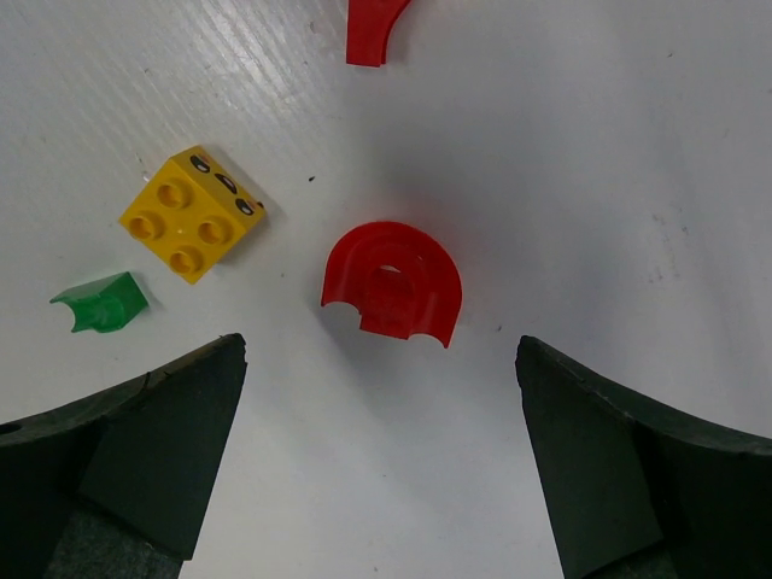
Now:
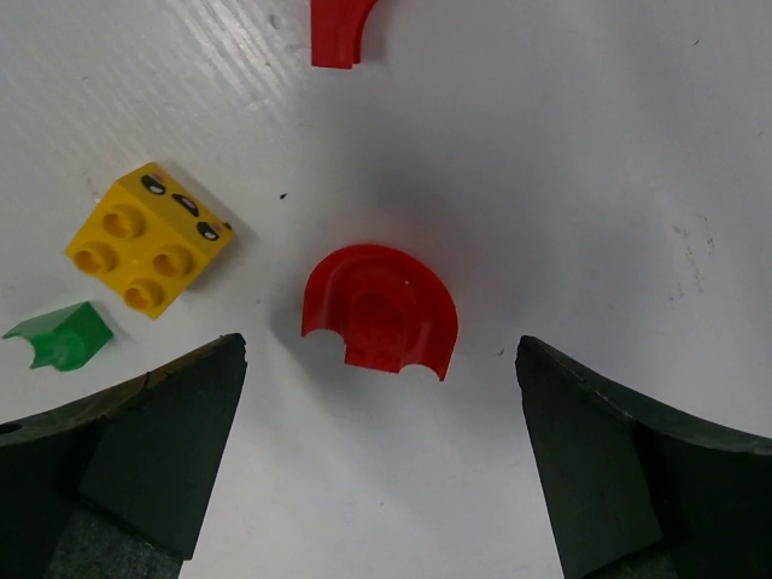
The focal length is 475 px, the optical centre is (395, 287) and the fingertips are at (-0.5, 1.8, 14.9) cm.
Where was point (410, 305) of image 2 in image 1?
[420, 278]
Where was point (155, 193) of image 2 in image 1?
[201, 171]
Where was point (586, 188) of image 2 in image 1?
[575, 180]
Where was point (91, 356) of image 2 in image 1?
[129, 319]
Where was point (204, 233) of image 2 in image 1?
[241, 208]
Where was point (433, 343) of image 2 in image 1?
[439, 313]
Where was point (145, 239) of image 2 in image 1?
[192, 210]
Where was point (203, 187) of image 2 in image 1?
[241, 169]
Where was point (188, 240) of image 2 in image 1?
[229, 213]
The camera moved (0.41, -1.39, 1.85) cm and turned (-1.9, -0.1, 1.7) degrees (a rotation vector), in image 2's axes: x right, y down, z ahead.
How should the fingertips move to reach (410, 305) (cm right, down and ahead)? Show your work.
Match in image 1: (420, 278)
Lens distortion: small
With the camera's turn undone = (420, 278) rotated by (1.9, 0.1, -1.7) degrees = (420, 261)
Disparity in y = 261 - 305 = -44 px
Pixels from centre = 261 - 287 = -26 px
Depth = (focal length * move down - pixels from centre * move ahead) / disparity = (475 * (-1.39) - (-26) * 1.85) / (-44) = (-660.25 - (-48.1)) / (-44) = -612.15 / (-44) = 13.9 cm
Right of the camera = (x - centre x) * depth / focal length = (410 - 395) * 13.9 / 475 = 0.4 cm
Down from the camera = (y - centre y) * depth / focal length = (305 - 287) * 13.9 / 475 = 0.5 cm
Offset = (right, down, depth) - fingertips = (0.4, 0.5, 13.9) - (-0.5, 1.8, 14.9) = (0.9, -1.3, -1.0) cm
Is that point where the fingertips would close? maybe
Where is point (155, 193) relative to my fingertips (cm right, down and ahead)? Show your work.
Match in image 1: (201, 171)
Lens distortion: small
With the camera's turn undone = (201, 171) rotated by (1.9, 0.1, -1.7) degrees = (197, 160)
Disparity in x = 197 - 155 = 42 px
Pixels from centre = 197 - 395 = -198 px
Depth = (focal length * move right - pixels from centre * move ahead) / disparity = (475 * 0.41 - (-198) * 1.85) / 42 = (194.75 - (-366.3)) / 42 = 561.05 / 42 = 13.4 cm
Right of the camera = (x - centre x) * depth / focal length = (155 - 395) * 13.4 / 475 = -6.8 cm
Down from the camera = (y - centre y) * depth / focal length = (193 - 287) * 13.4 / 475 = -2.7 cm
Offset = (right, down, depth) - fingertips = (-6.8, -2.7, 13.4) - (-0.5, 1.8, 14.9) = (-6.3, -4.5, -1.5) cm
Is that point where the fingertips would close? no
